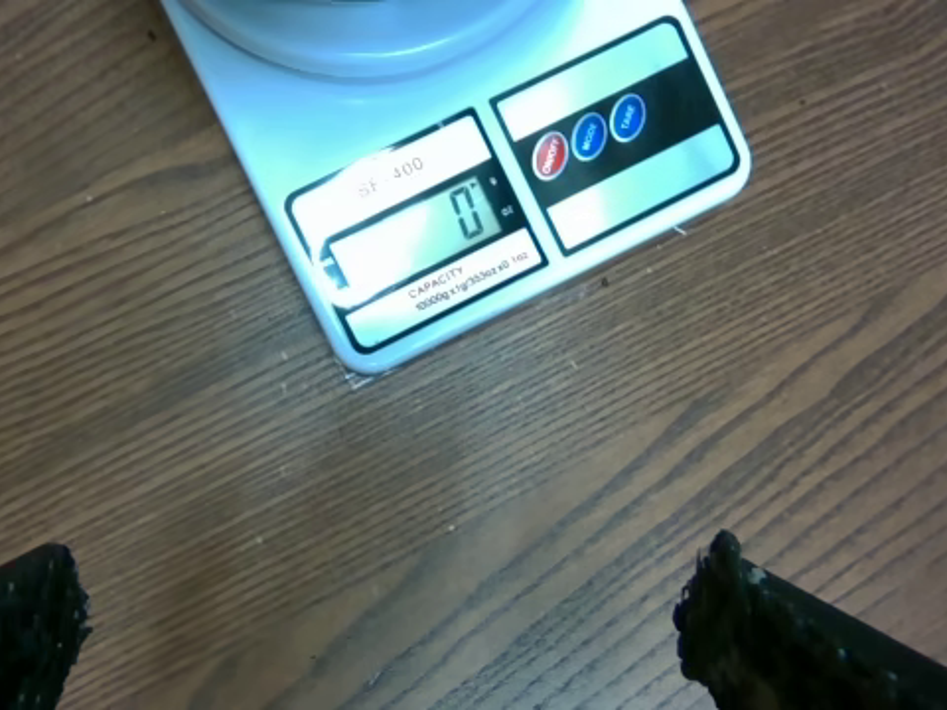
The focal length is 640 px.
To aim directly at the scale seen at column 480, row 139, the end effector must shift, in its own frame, up.
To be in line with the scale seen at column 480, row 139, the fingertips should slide 2.7 centimeters right.
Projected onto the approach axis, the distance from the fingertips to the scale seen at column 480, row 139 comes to 14.3 centimeters.
